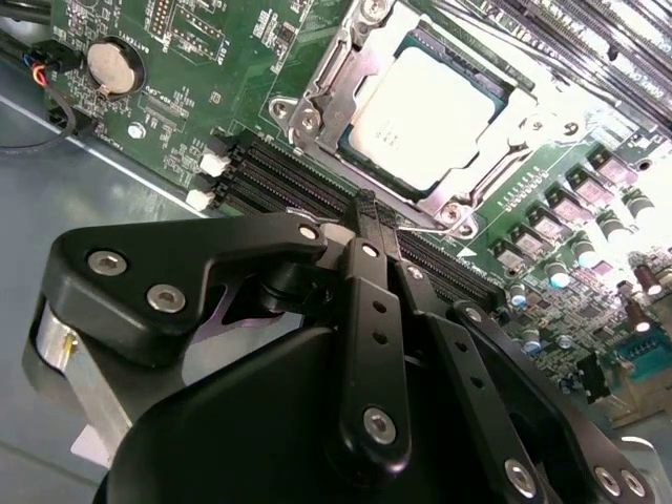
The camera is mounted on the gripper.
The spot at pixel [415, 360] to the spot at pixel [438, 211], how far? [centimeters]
about 9.3 cm
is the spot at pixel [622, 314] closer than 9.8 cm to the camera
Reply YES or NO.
NO
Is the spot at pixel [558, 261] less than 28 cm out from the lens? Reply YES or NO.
YES
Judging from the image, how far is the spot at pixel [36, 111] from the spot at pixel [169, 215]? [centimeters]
about 7.5 cm
